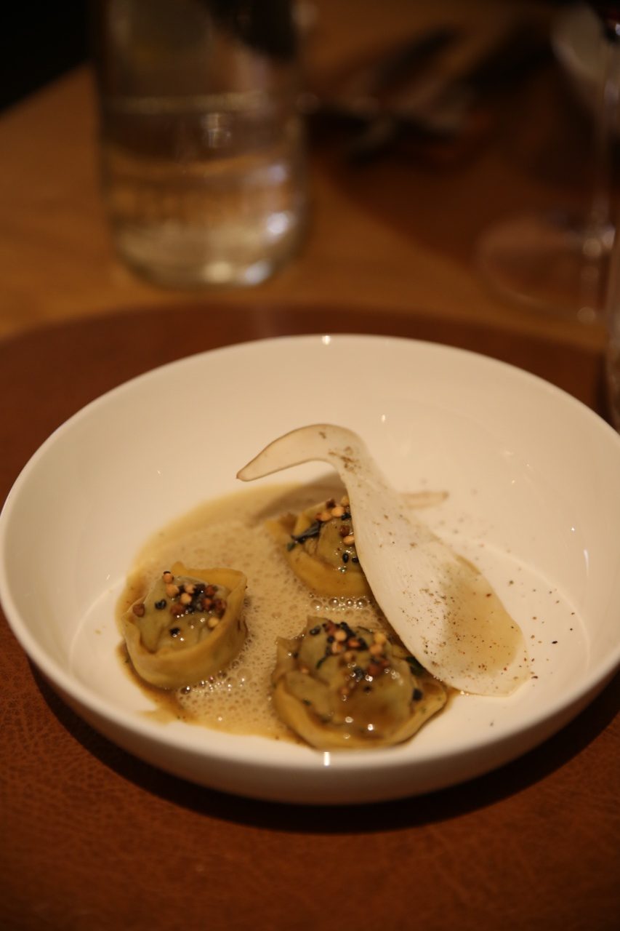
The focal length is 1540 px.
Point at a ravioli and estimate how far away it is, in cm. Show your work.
Pixel: (352, 687)
Opposite edges: (274, 670), (441, 705)
Size in pixels = √((441 - 274)² + (705 - 670)²) = 171 px
Real size ≈ 4.7 cm
Distance from the camera = focal length · real size / size in pixels = 1540 · 4.7 / 171 = 42.3 cm
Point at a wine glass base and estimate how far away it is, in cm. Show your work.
Pixel: (547, 263)
Opposite edges: (478, 242), (604, 281)
Size in pixels = √((604 - 478)² + (281 - 242)²) = 132 px
Real size ≈ 5.8 cm
Distance from the camera = focal length · real size / size in pixels = 1540 · 5.8 / 132 = 67.7 cm
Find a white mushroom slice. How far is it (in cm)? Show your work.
Pixel: (413, 569)
Opposite edges: (296, 432), (514, 689)
Size in pixels = √((514 - 296)² + (689 - 432)²) = 337 px
Real size ≈ 10.1 cm
Distance from the camera = focal length · real size / size in pixels = 1540 · 10.1 / 337 = 46.2 cm
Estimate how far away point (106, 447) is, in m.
0.494
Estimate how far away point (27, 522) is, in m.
0.451
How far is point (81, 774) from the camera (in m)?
0.409
